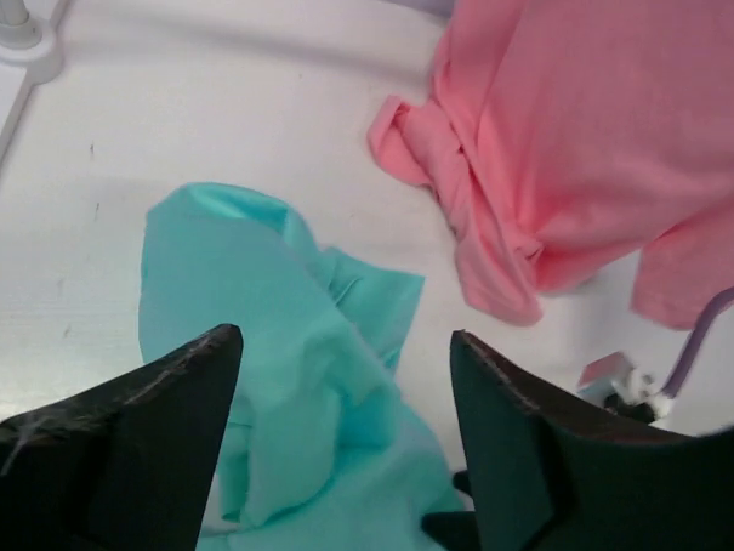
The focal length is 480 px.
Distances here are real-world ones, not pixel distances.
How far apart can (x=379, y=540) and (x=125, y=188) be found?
13.51 inches

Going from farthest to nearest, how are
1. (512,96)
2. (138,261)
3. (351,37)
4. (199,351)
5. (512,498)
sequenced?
(351,37) → (512,96) → (138,261) → (199,351) → (512,498)

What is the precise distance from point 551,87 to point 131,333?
43.8cm

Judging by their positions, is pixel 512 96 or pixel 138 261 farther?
pixel 512 96

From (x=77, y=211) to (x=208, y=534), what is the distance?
10.64 inches

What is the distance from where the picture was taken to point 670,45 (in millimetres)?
363

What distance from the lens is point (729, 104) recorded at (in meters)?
0.337

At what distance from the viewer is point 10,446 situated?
5.4 cm

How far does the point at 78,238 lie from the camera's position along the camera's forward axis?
0.377 meters

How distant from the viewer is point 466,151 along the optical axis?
1.678 feet

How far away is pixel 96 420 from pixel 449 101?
54.3 cm

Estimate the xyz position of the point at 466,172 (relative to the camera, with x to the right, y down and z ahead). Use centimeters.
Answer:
(10.6, -10.9, 50.9)

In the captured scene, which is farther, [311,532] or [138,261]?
[138,261]

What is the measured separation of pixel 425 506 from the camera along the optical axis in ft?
1.103

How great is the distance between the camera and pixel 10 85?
1.247 ft

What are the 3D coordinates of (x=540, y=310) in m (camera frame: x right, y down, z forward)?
(0.180, 0.036, 0.496)

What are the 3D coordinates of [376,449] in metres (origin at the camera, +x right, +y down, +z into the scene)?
(0.006, 0.116, 0.315)

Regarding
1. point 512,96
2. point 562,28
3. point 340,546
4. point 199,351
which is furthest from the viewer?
point 512,96

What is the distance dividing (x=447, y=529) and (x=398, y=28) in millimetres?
559

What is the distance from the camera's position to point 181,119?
448 mm

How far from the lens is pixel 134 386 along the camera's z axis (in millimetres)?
92

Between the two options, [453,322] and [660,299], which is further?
[453,322]

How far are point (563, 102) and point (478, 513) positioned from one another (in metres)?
0.436
